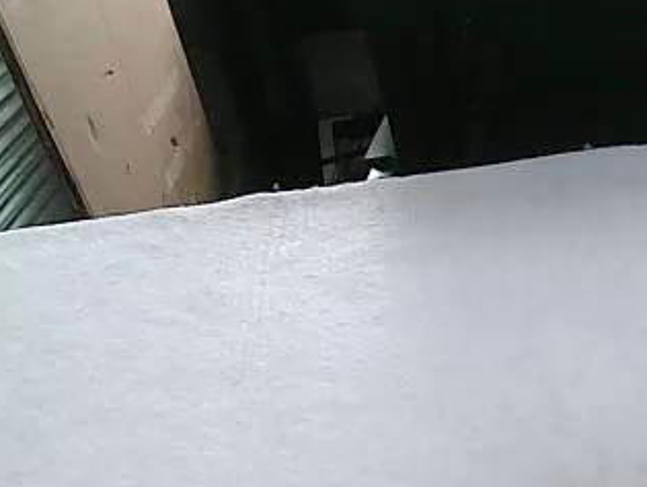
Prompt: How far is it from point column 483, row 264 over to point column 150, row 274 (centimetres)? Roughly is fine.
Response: Roughly 16 centimetres

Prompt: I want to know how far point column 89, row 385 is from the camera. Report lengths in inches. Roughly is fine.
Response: Roughly 15 inches

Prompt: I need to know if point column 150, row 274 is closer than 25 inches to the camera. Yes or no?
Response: Yes

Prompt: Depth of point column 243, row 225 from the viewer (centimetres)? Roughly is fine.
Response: Roughly 48 centimetres

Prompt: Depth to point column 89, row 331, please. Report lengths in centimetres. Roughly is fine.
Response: Roughly 42 centimetres

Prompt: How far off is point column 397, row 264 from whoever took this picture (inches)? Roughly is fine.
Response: Roughly 17 inches

